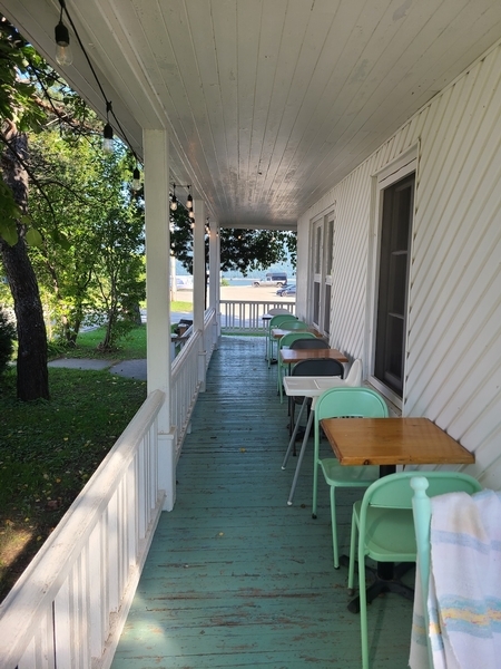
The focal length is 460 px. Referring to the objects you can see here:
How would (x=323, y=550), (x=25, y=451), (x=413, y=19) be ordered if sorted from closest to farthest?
(x=413, y=19) < (x=323, y=550) < (x=25, y=451)

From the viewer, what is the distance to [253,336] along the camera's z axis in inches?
424

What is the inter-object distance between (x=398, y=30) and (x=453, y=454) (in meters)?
1.74

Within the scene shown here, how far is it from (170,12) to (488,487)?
2.24m

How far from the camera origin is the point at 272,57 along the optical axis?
200 cm

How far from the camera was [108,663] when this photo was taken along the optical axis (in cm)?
165

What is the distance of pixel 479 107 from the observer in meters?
2.04

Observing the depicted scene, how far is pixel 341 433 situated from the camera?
7.38ft

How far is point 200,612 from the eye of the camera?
2.00 m

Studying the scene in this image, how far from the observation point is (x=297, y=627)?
1920 millimetres

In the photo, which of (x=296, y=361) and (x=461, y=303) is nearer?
(x=461, y=303)

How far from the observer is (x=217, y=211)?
7.65m

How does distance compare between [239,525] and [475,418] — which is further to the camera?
[239,525]

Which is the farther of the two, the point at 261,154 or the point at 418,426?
the point at 261,154

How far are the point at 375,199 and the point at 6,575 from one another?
370 centimetres

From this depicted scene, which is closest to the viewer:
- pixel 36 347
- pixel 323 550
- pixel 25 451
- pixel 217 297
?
pixel 323 550

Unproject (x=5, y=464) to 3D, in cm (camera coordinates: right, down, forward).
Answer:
(-224, 118, 417)

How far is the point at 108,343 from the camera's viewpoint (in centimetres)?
920

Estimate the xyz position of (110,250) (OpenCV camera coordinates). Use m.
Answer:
(-2.61, -1.57, 8.52)

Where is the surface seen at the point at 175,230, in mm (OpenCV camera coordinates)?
(-2144, -2969, 13039)

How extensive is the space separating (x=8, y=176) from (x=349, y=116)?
14.0 ft

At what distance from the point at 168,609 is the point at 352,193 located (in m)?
3.76

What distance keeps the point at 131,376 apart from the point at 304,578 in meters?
5.79
